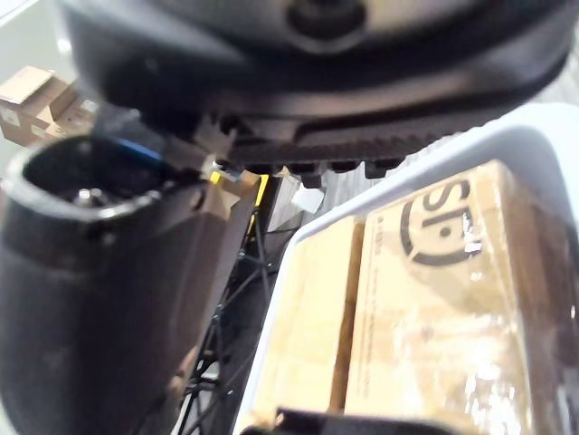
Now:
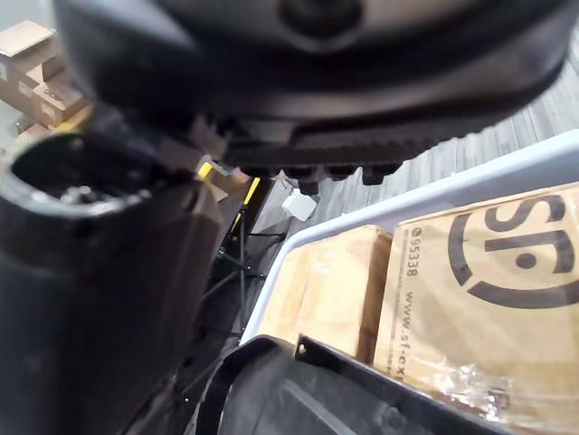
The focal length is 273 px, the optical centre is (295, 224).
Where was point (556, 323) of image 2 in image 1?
[462, 273]
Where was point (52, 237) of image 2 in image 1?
on the gripper
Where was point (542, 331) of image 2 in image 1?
[454, 280]
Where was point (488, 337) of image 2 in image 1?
[423, 289]
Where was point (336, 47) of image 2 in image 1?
on the gripper
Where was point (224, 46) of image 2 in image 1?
on the gripper
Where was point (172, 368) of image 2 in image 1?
on the gripper
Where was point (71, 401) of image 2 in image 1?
on the gripper
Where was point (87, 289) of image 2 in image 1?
on the gripper
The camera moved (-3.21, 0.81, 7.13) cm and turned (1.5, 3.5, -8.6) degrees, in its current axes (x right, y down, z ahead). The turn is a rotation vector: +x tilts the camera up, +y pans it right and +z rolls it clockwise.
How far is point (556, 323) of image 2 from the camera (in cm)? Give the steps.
Match in image 1: (462, 273)
Lens distortion: small
Without the rotation = (462, 273) rotated by (-1.5, -3.5, 8.6) degrees = (432, 301)
Shift in x = 432 - 556 = -124 px
Pixels from centre = 432 - 295 = 137 px
Depth = (focal length * move right - pixels from centre * move ahead) / shift = (273 * (-3.21) - 137 * 7.13) / (-124) = (-876.33 - 976.81) / (-124) = -1853.14 / (-124) = 14.9 cm
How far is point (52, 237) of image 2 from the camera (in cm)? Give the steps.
Match in image 1: it moves with the camera, so can't triangulate
Estimated depth: about 4.0 cm
